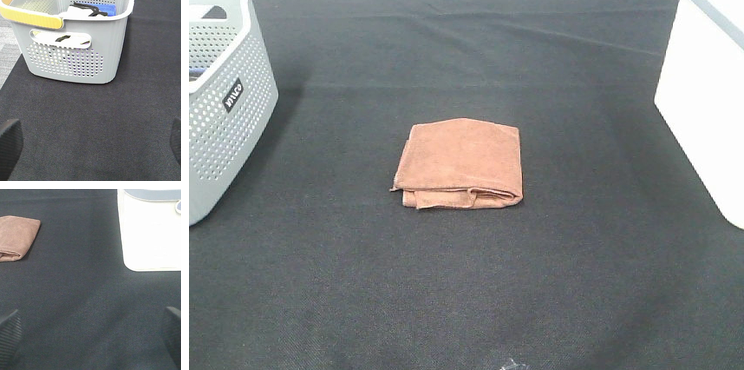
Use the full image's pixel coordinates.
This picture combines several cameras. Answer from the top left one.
The yellow grip @ 29,17: nearer than 20 centimeters to the end effector's fingertips? Return a boolean.

False

